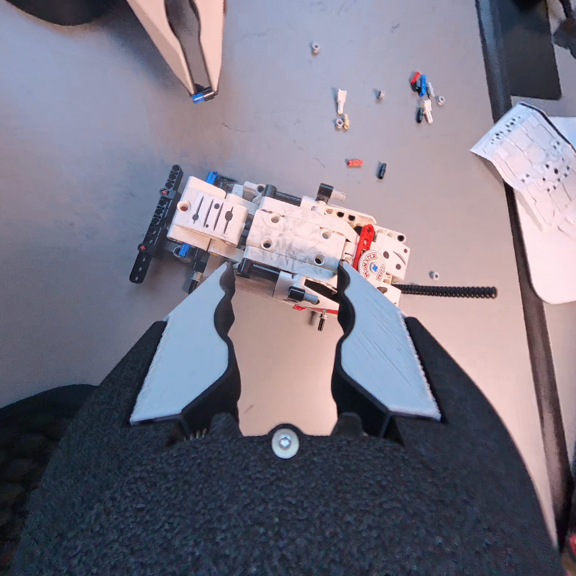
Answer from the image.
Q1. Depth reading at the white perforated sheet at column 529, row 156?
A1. 27.7 centimetres

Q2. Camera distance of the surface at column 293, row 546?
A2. 3.9 centimetres

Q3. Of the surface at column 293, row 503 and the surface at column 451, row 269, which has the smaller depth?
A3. The surface at column 293, row 503

